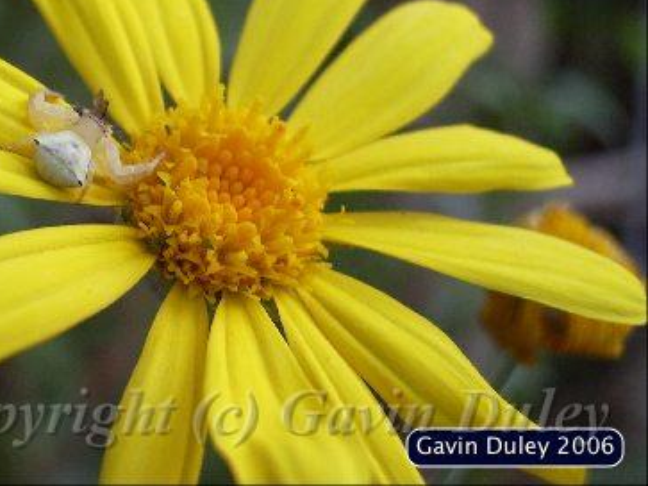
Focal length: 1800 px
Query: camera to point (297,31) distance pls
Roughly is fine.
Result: 14 cm
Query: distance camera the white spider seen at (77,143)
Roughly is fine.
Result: 12 cm
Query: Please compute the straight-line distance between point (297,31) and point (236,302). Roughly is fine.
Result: 3 cm
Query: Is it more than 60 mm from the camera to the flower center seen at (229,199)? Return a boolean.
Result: true
